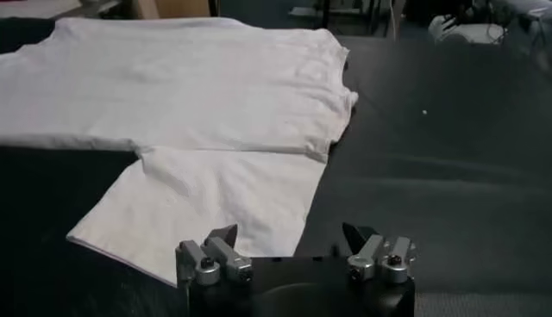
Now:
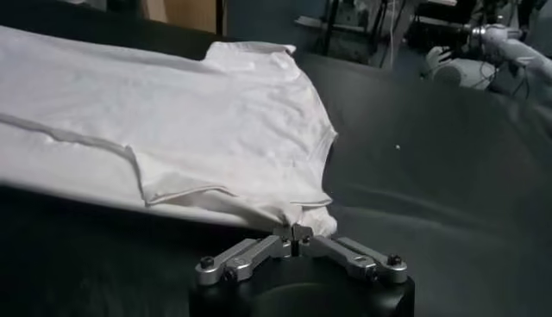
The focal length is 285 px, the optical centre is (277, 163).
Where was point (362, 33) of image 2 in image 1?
[358, 14]
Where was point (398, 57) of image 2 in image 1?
[399, 32]
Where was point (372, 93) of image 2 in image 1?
[385, 62]
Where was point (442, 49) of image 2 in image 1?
[444, 18]
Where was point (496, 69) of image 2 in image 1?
[504, 29]
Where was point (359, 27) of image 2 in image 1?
[354, 10]
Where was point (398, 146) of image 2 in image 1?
[424, 112]
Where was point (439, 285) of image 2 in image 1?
[498, 247]
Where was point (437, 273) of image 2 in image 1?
[493, 234]
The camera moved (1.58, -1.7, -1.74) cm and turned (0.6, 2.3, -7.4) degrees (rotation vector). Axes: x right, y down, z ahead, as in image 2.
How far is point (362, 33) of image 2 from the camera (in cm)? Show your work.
Same point in image 1: (358, 14)
Lens distortion: small
Corrected for the turn = (358, 14) rotated by (-0.6, -2.3, 7.4) degrees = (363, 30)
Shift in y = 30 - 33 = -3 px, too small to triangulate
Depth ≈ 342.6 cm
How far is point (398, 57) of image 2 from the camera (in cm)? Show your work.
Same point in image 1: (399, 32)
Lens distortion: small
Corrected for the turn = (399, 32) rotated by (-0.6, -2.3, 7.4) degrees = (400, 53)
Shift in y = 53 - 57 = -4 px, too small to triangulate
Depth ≈ 300.1 cm
